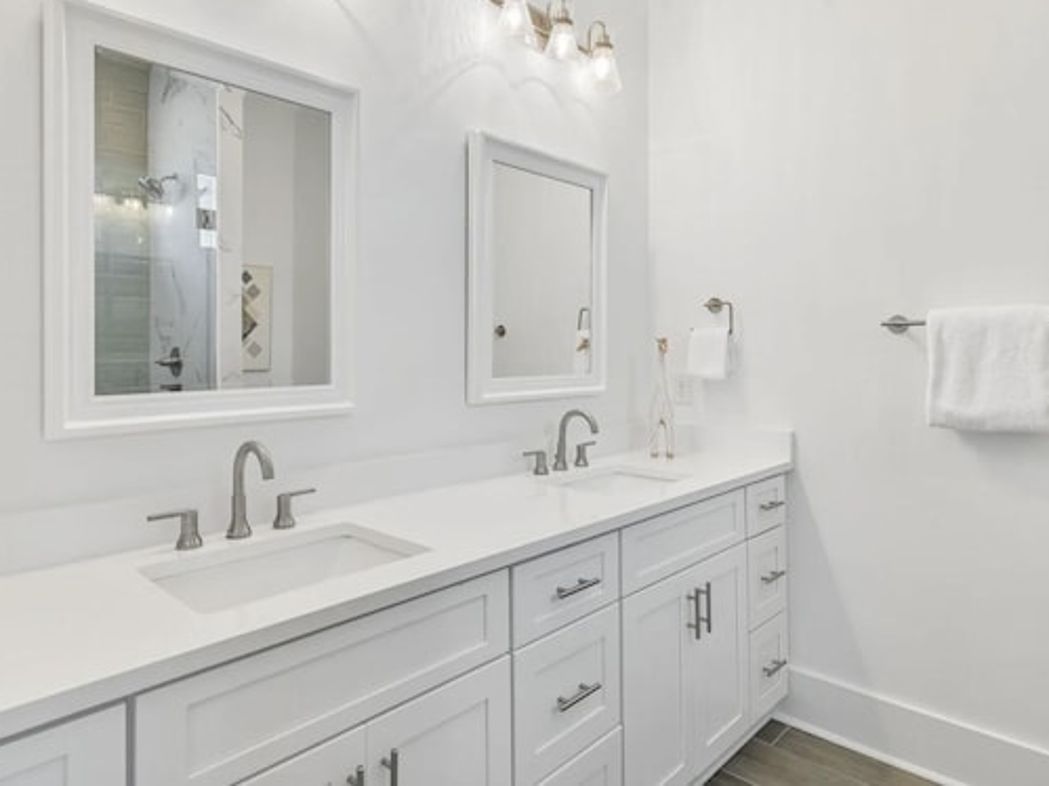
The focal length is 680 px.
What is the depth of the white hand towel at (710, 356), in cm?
237.1
